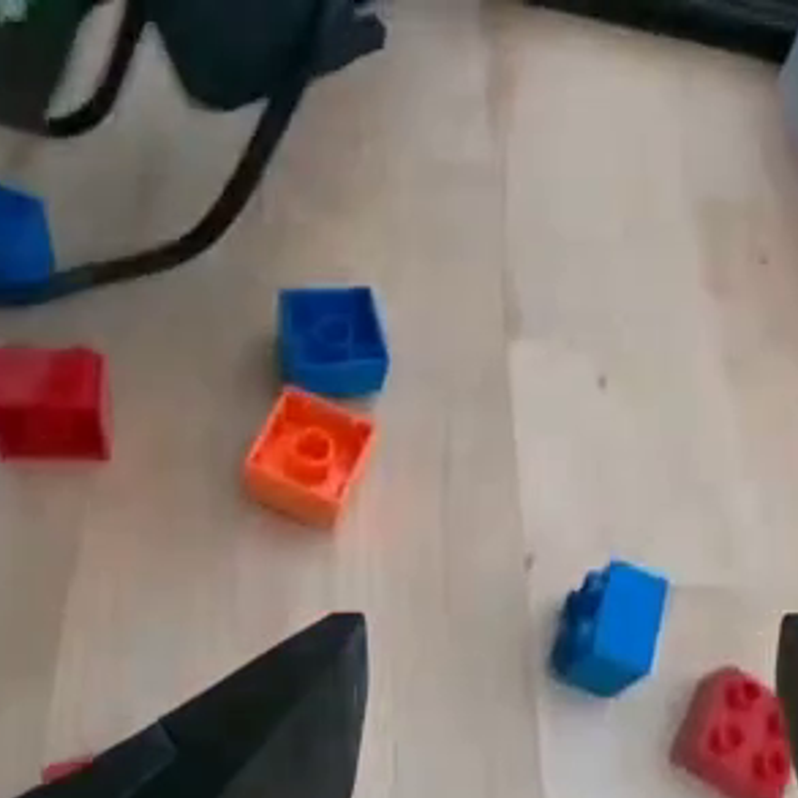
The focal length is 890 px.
Query: Suppose the orange block at (311,445) slid a tiny bit left within the picture. Would its on-screen distance from the small blue plastic brick at (608,630) grow? Return JSON.
Result: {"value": "yes"}
Query: Is a right pan the correct fix for the small blue plastic brick at (608,630) being off-centre? Return JSON.
Result: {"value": "yes"}
